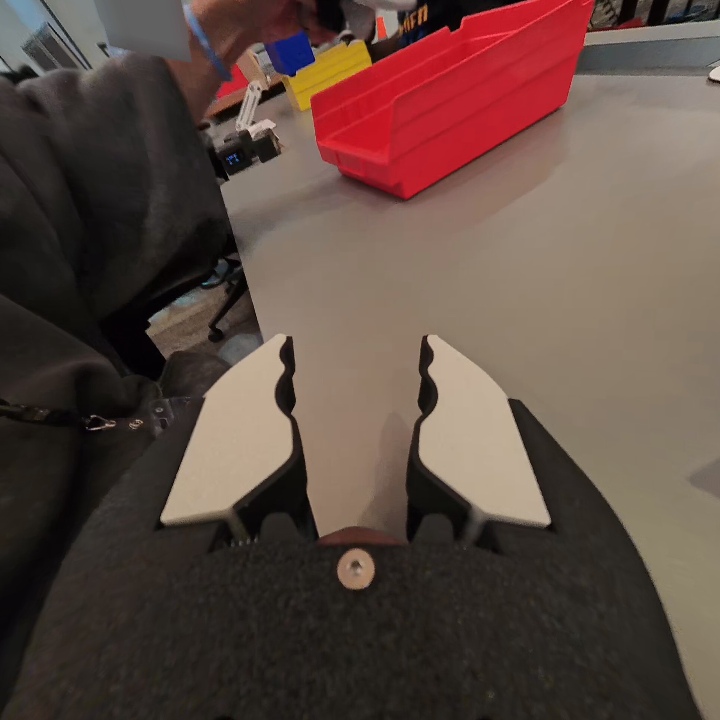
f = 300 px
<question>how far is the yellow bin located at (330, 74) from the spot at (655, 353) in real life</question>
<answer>Around 131.8 centimeters.</answer>
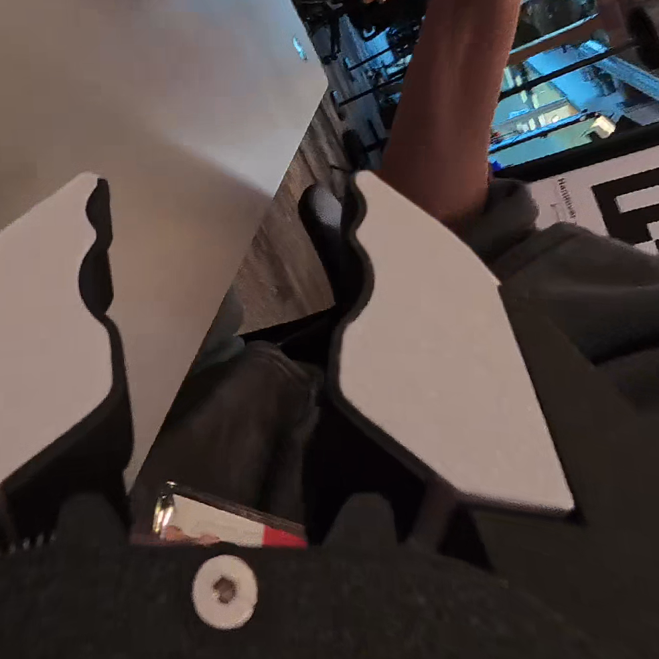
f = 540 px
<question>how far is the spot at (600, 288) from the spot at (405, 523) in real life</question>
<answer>Around 37.3 centimeters.</answer>
